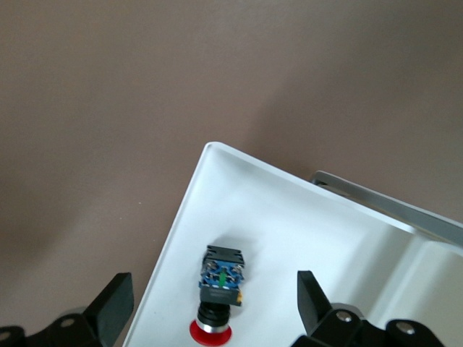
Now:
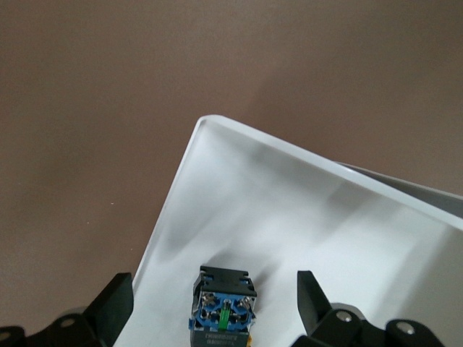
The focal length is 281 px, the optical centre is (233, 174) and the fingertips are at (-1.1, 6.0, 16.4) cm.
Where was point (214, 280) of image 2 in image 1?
[216, 253]
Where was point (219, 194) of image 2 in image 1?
[223, 198]
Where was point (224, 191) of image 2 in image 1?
[227, 196]
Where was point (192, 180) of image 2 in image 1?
[202, 187]
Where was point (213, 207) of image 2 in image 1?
[217, 206]
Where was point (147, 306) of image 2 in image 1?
[169, 273]
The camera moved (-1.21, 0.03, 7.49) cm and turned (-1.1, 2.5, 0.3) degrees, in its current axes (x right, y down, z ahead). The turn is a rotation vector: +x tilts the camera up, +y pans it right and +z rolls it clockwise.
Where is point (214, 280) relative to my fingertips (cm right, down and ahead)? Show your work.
Match in image 1: (216, 253)
Lens distortion: small
Without the rotation = (216, 253) rotated by (1.1, -2.5, -0.3) degrees = (204, 248)
Shift in y = 248 − 280 = -32 px
Pixels from centre = 248 − 174 = 74 px
Depth = (focal length × move down − pixels from centre × move ahead) ÷ shift = (281 × 0.03 − 74 × 7.49) ÷ (-32) = (8.43 − 554.26) ÷ (-32) = -545.83 ÷ (-32) = 17.1 cm
Right of the camera = (x − centre x) × depth ÷ focal length = (214 − 233) × 17.1 ÷ 281 = -1.2 cm
Down from the camera = (y − centre y) × depth ÷ focal length = (280 − 174) × 17.1 ÷ 281 = 6.5 cm
Offset = (right, down, depth) − fingertips = (-1.2, 6.5, 17.1) − (-1.1, 6.0, 16.4) = (-0.1, 0.5, 0.7) cm
Is that point where the fingertips would close? maybe
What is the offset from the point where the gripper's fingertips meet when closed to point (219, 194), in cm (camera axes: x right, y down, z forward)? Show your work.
Match in image 1: (223, 198)
Lens distortion: small
Without the rotation = (223, 198) rotated by (1.1, -2.5, -0.3) degrees = (211, 193)
Shift in x = 211 − 219 = -8 px, too small to triangulate
Estimated depth ≈ 17.0 cm
Right of the camera = (x − centre x) × depth ÷ focal length = (219 − 233) × 17.0 ÷ 281 = -0.8 cm
Down from the camera = (y − centre y) × depth ÷ focal length = (194 − 174) × 17.0 ÷ 281 = 1.2 cm
Offset = (right, down, depth) − fingertips = (-0.8, 1.2, 17.0) − (-1.1, 6.0, 16.4) = (0.3, -4.8, 0.6) cm
Is that point where the fingertips would close? no
